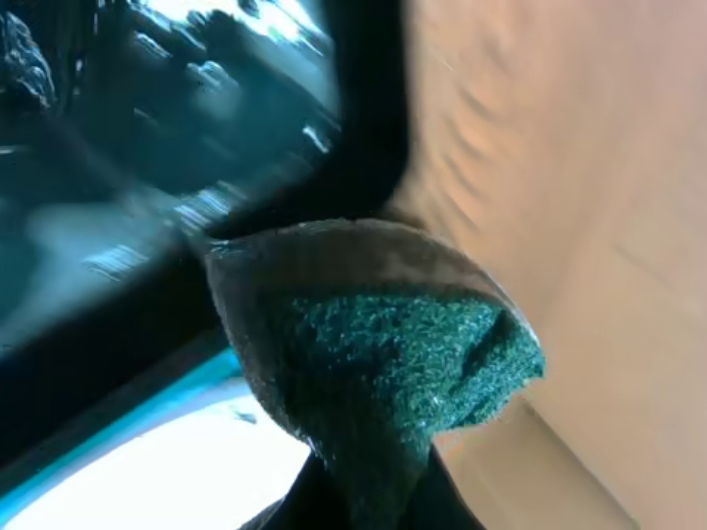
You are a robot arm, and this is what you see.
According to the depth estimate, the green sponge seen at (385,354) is 3 inches from the camera.
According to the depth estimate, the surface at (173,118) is 5 inches from the camera.
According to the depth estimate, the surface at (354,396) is 3 inches from the camera.
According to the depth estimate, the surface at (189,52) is 5 inches from the camera.
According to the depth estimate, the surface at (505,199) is 12 inches from the camera.
